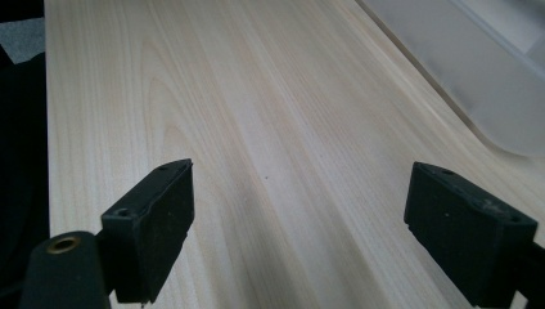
camera range to the spot at pixel 527,95 (m): 0.12
farther from camera (the spot at pixel 207,142 vs the spot at pixel 433,213): spot at pixel 207,142
closer to camera (the spot at pixel 469,14 vs the spot at pixel 41,218): spot at pixel 469,14
farther one between the spot at pixel 136,180 and the spot at pixel 460,267: spot at pixel 136,180
estimated 3D distance, the spot at pixel 460,267 to the spot at pixel 41,218 (m): 0.26
